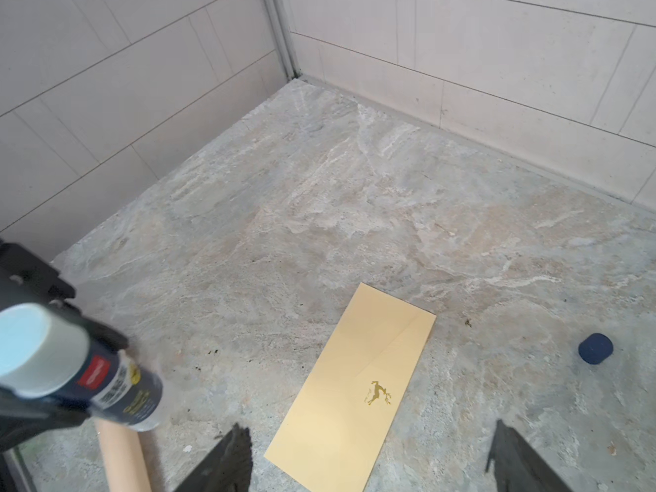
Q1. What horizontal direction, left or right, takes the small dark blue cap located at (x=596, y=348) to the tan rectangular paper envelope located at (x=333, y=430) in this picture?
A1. left

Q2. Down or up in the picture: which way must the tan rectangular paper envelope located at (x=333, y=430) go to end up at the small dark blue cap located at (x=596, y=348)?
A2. up

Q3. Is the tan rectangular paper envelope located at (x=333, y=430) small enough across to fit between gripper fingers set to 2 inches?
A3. no

